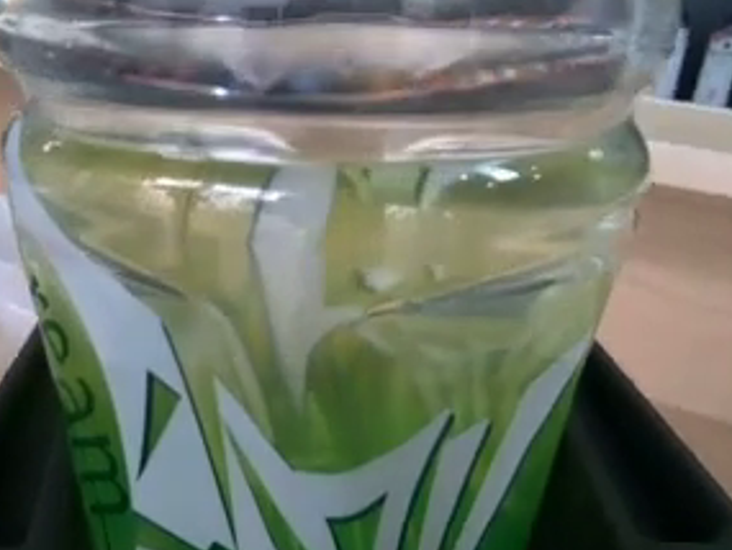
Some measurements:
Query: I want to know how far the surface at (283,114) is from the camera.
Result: Roughly 7.1 cm.
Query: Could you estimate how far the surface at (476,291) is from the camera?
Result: Roughly 7.4 cm.
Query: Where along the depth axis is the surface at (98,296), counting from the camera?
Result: Roughly 7.3 cm.
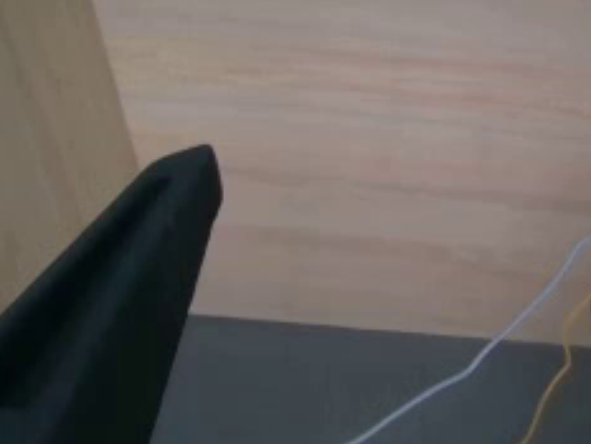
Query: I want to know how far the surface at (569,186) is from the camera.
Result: Roughly 105.4 cm.
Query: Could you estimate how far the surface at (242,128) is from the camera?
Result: Roughly 110.0 cm.
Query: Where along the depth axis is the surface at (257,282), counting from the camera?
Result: Roughly 133.3 cm.
